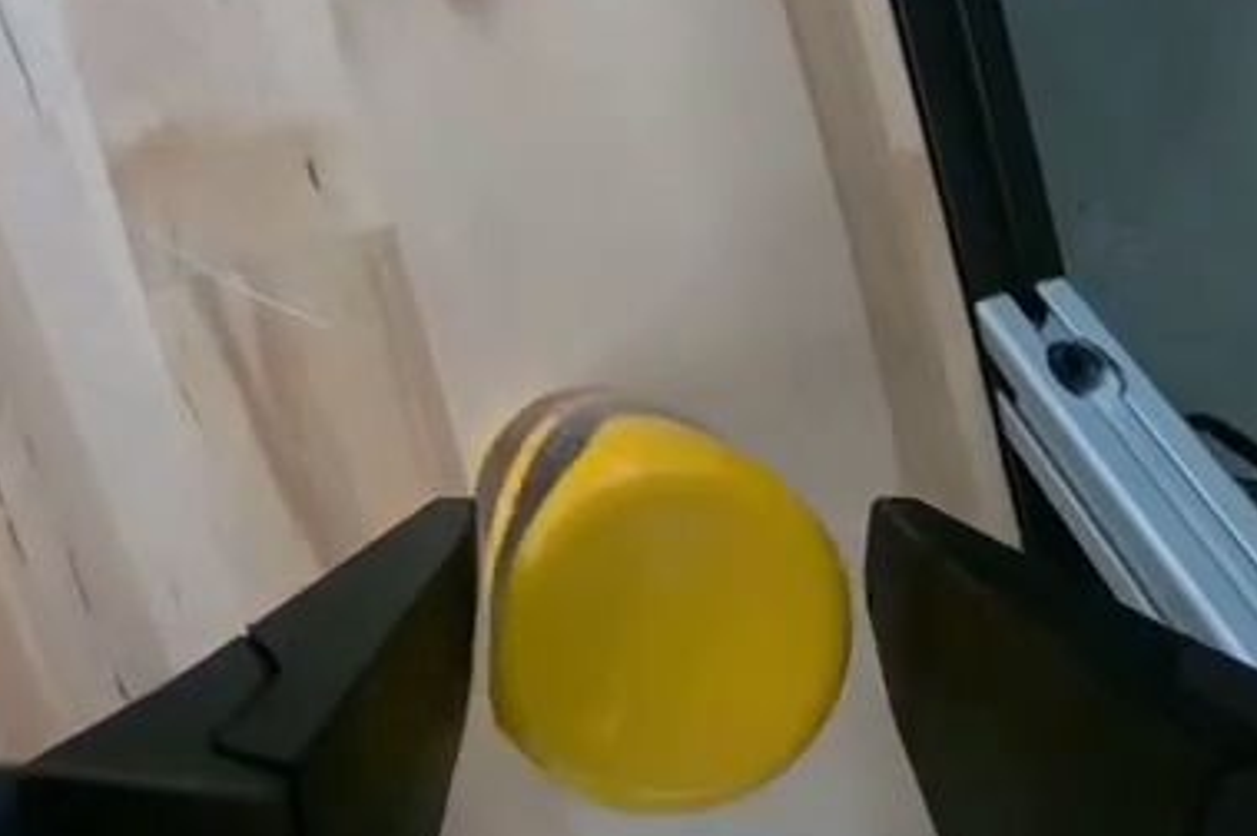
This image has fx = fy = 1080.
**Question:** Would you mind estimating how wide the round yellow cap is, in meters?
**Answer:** 0.032 m.

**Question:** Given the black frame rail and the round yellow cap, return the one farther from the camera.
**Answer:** The black frame rail.

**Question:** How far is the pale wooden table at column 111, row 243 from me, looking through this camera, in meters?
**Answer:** 0.180 m.

